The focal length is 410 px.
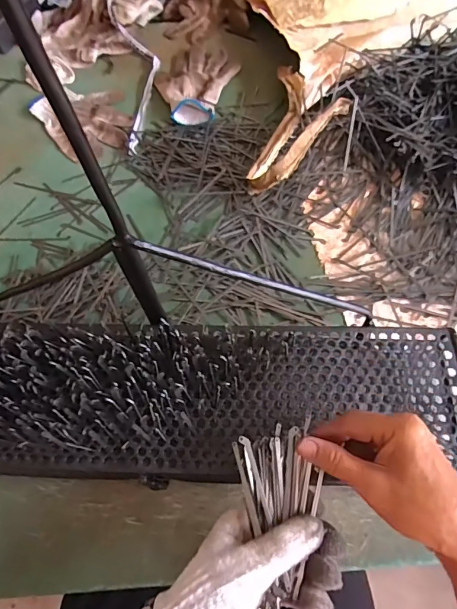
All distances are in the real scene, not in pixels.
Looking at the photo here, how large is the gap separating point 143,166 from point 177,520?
1.626 feet

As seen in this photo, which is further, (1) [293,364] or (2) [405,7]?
(2) [405,7]

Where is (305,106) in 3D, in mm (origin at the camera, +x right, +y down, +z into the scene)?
(119, -305, 629)

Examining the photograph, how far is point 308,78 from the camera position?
63.3 centimetres

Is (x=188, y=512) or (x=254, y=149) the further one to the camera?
(x=254, y=149)

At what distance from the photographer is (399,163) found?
1.973 ft

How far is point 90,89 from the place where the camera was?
728 millimetres

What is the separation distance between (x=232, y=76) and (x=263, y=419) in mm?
601

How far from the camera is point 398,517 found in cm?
26.6

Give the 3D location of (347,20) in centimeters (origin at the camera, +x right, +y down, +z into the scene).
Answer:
(21.7, -51.8, 74.7)

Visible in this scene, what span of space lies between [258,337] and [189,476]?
0.143 metres

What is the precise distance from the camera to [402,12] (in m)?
0.762

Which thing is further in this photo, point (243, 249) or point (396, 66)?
point (396, 66)

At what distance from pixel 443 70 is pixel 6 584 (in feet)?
2.808

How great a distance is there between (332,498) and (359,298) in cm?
23.5

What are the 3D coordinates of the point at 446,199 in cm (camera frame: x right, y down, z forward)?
(29.8, -14.4, 56.0)

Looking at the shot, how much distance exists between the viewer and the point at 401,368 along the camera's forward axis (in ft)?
1.295

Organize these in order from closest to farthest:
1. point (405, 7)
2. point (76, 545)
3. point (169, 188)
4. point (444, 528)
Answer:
1. point (444, 528)
2. point (76, 545)
3. point (169, 188)
4. point (405, 7)

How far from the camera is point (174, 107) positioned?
661 millimetres

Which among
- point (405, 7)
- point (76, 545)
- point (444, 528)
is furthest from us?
point (405, 7)

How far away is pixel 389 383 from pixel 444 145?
37.7 cm

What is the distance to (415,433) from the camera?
0.929 ft

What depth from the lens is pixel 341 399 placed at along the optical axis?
380 millimetres
